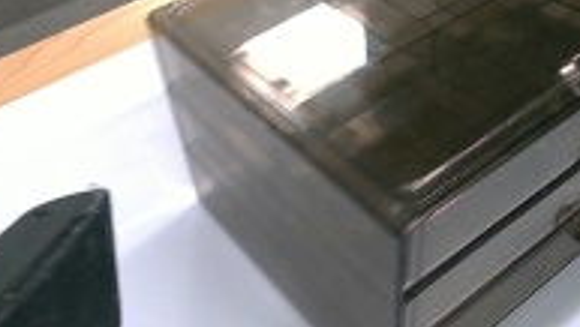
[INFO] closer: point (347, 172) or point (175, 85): point (347, 172)
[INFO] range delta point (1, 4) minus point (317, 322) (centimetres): 136.4
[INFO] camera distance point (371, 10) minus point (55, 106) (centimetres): -11.6
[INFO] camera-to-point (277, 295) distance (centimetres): 26.8
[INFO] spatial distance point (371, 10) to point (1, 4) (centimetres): 158.4
